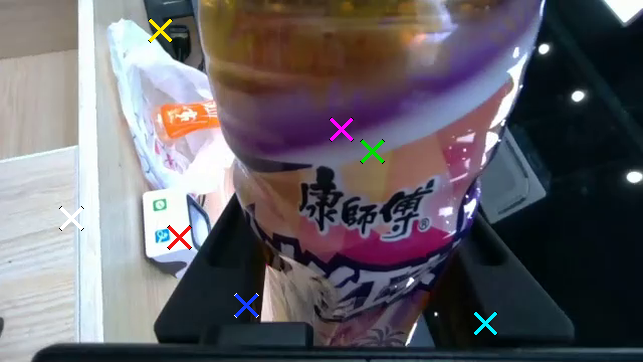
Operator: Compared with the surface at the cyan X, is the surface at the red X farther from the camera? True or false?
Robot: True
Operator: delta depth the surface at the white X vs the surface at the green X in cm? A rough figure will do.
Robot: 24
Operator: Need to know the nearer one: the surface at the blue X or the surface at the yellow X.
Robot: surface at the blue X
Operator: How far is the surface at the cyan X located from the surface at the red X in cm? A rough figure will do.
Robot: 40
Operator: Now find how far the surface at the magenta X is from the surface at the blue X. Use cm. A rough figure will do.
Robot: 5
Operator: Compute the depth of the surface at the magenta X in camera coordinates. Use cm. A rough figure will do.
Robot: 6
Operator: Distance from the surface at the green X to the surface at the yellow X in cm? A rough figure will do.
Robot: 100
